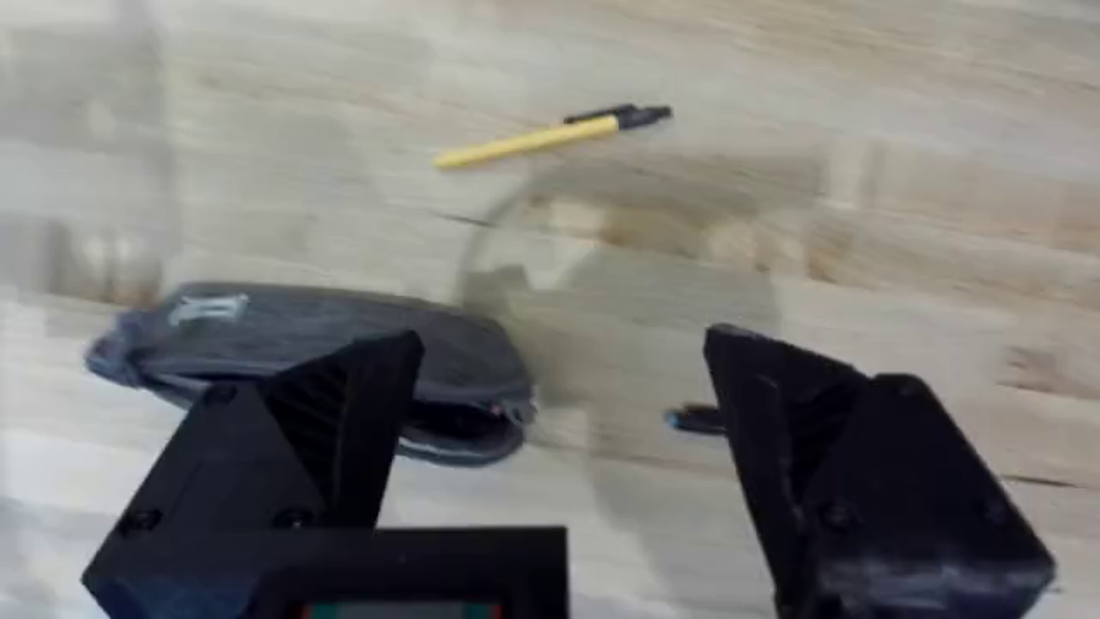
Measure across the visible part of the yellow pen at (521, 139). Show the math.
Actual span: about 14.4 cm
Edge pixels: (434, 158), (670, 108)
Apparent span = sqrt((670 - 434)^2 + (158 - 108)^2) = 241 px
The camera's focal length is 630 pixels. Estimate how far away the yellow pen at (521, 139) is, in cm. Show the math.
Depth = focal length * actual span / apparent span = 630 * 14.4 / 241 = 37.6 cm
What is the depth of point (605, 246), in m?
0.389
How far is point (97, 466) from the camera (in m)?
0.400
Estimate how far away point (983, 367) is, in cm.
39.8
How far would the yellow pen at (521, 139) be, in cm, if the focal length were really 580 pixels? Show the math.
Depth = focal length * actual span / apparent span = 580 * 14.4 / 241 = 34.7 cm
